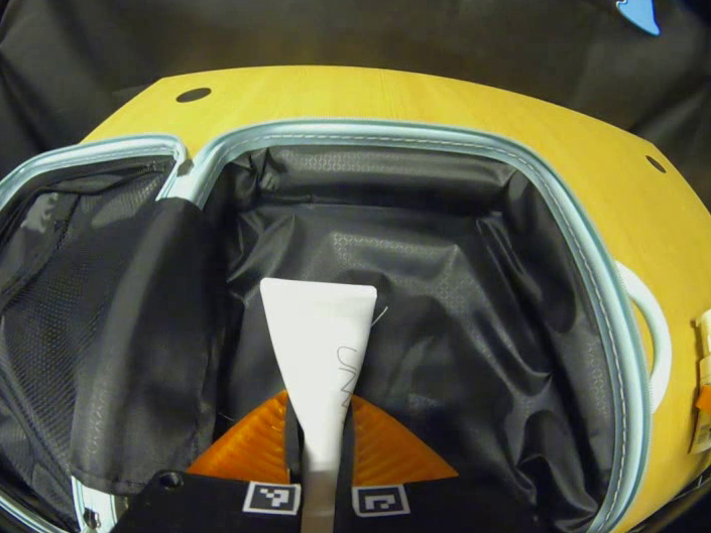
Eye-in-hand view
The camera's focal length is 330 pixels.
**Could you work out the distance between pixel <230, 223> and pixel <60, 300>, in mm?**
Approximately 134 millimeters

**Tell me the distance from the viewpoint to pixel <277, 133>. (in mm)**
Approximately 184 millimeters

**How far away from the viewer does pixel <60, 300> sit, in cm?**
Approximately 14.0 centimeters

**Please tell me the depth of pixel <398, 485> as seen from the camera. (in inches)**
Approximately 2.5 inches

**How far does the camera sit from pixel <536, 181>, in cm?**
Approximately 18.5 centimeters

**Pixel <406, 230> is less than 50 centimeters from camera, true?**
Yes

